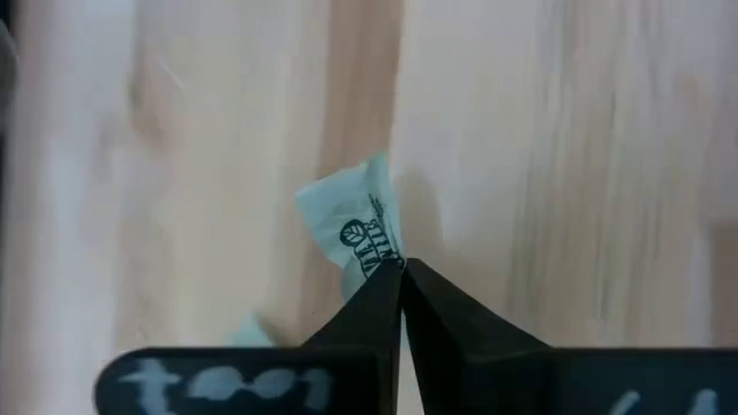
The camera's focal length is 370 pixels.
| farther from camera (the pale green stevia packet at (x=352, y=228) vs pixel (x=239, y=256)) | pixel (x=239, y=256) |
| pixel (x=54, y=193) camera distance | 0.192 m |
| camera distance pixel (x=693, y=67) minus pixel (x=450, y=334) | 0.035 m |
| estimated depth of pixel (x=609, y=39) | 0.107 m |
